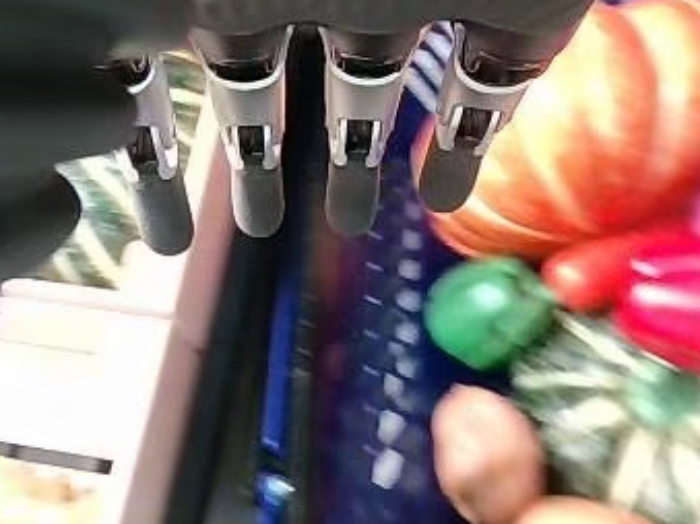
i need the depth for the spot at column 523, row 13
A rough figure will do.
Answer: About 9 centimetres from the camera.
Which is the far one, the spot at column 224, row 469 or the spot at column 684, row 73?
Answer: The spot at column 684, row 73 is further away.
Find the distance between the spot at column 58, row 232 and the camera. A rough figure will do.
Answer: The depth is 6 centimetres.
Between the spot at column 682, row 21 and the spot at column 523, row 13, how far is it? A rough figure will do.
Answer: Just about 40 centimetres.
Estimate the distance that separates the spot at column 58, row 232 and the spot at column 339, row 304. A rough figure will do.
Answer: Roughly 39 centimetres.
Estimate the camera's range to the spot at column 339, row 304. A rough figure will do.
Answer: Roughly 45 centimetres from the viewpoint.
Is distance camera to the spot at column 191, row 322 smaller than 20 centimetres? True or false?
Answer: false
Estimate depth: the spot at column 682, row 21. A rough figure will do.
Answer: 44 centimetres or so.
